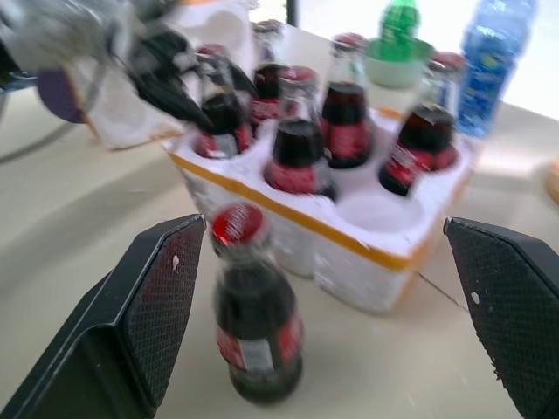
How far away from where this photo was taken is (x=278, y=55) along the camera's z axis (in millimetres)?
349

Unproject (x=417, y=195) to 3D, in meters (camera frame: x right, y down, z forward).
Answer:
(0.115, -0.011, 0.280)

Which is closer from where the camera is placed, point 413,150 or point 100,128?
point 413,150

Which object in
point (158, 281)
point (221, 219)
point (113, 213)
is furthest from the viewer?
point (113, 213)

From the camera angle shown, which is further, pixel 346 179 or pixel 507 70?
pixel 507 70

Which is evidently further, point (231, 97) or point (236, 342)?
point (231, 97)

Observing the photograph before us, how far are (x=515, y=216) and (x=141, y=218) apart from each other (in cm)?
43.4

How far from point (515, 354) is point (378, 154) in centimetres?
29.6

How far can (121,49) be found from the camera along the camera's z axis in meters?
0.278

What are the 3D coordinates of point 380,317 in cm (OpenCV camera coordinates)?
(9.3, 9.7, 30.8)

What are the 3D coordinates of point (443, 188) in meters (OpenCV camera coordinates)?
(0.136, -0.017, 0.281)

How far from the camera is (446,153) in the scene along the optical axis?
11.45 inches

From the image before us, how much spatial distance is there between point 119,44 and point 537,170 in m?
0.496

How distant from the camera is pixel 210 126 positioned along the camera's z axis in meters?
0.310

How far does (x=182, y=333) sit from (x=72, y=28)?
0.297m

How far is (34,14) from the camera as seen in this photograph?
0.870 feet

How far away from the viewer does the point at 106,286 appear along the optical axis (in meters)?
0.064

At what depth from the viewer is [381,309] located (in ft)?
0.947

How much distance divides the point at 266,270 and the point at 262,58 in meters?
0.245

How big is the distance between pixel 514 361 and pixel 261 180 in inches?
9.46

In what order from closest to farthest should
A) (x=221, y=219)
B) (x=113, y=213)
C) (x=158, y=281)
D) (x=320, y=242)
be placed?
(x=158, y=281) → (x=221, y=219) → (x=320, y=242) → (x=113, y=213)

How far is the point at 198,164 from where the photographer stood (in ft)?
1.036

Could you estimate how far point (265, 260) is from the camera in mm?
173
